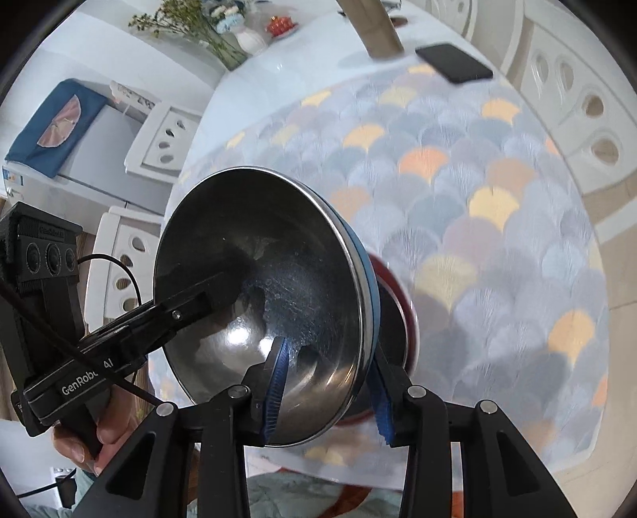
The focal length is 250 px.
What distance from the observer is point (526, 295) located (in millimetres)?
160

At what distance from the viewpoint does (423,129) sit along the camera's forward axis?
0.24m

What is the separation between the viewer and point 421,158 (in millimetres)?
233

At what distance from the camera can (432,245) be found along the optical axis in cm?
21.4

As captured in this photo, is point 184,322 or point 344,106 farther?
point 344,106

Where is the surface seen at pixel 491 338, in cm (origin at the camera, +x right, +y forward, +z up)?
(14.8, 17.1, -5.1)

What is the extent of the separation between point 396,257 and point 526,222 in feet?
0.47

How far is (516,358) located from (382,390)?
6.81 inches

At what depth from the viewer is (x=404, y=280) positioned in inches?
8.68

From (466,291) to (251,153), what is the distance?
393mm

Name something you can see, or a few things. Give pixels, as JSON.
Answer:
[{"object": "red bowl", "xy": [402, 319]}]

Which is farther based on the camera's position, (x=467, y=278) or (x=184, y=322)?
(x=467, y=278)

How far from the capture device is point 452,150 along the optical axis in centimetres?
21.6

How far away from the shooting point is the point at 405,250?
0.740ft

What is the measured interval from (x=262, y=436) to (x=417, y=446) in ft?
0.14

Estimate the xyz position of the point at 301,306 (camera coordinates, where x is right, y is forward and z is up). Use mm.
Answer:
(-9, 128, -14)

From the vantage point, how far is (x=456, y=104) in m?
0.22

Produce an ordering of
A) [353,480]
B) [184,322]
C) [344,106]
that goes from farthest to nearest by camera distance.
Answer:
1. [344,106]
2. [353,480]
3. [184,322]
